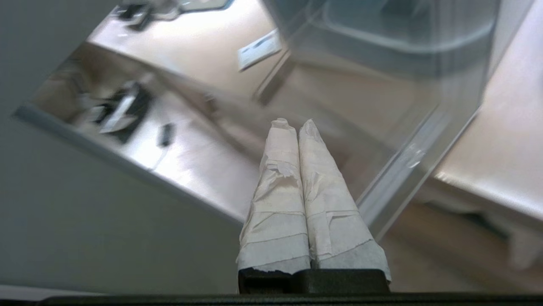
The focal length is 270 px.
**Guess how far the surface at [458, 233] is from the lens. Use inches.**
Depth: 30.0 in.

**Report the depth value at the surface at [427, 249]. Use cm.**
The surface at [427, 249] sits about 88.2 cm away.

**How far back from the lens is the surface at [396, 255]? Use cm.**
The camera is 113.2 cm from the surface at [396, 255].

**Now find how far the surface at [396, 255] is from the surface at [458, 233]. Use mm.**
roughly 419 mm

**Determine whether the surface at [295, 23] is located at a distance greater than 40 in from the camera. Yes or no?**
No.

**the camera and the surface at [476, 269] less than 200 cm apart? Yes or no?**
Yes.

